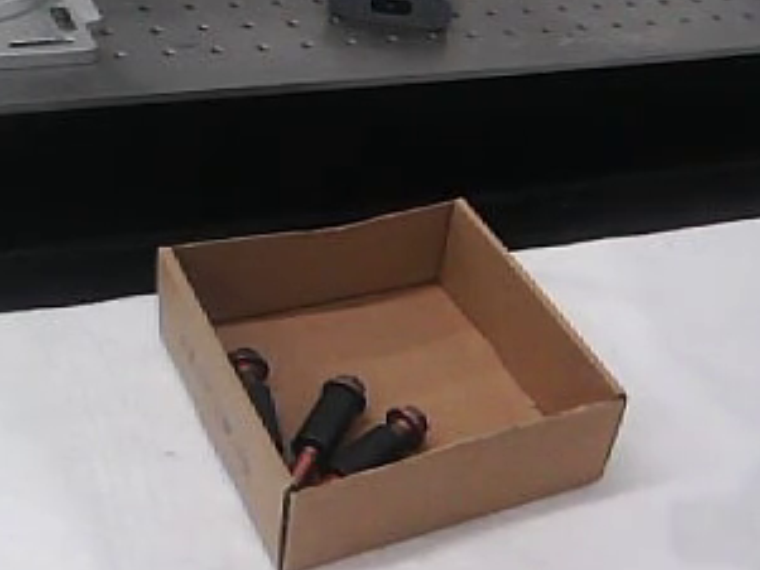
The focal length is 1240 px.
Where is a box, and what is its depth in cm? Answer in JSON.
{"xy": [435, 467], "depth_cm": 46.7}
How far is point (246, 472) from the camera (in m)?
0.478
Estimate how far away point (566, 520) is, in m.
0.512
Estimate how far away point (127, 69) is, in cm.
61.0
